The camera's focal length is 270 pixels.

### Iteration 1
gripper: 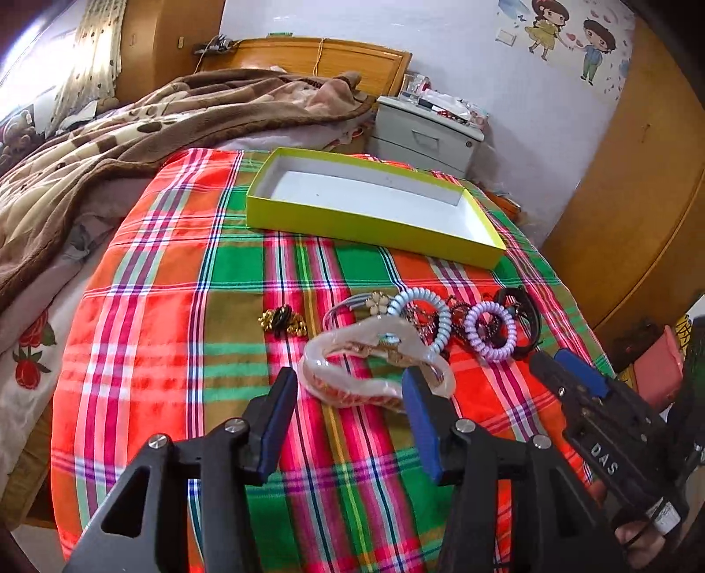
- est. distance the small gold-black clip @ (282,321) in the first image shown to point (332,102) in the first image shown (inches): 34.5

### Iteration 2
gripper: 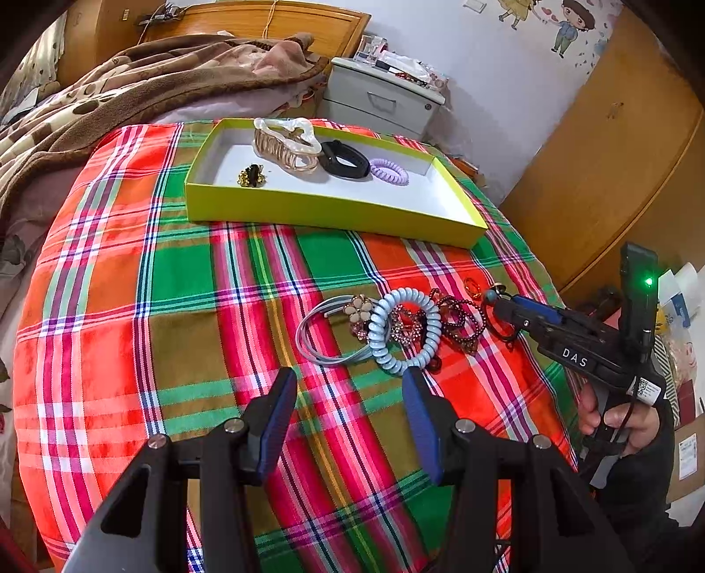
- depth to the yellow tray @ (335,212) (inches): 7.8
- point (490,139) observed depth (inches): 41.4
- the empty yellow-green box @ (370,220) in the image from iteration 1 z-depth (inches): 9.3
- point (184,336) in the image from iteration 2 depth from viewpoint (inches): 5.1
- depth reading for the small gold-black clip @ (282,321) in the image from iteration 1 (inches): 6.9
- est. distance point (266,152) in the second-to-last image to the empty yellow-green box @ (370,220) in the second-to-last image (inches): 10.1
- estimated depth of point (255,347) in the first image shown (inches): 6.5
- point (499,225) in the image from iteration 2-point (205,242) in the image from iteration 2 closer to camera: point (205,242) in the image from iteration 2
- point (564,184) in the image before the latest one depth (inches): 38.4
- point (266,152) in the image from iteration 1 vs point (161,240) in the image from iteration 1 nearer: point (161,240) in the image from iteration 1
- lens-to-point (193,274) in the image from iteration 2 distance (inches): 6.0
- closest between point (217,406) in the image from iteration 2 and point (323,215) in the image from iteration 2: point (217,406) in the image from iteration 2
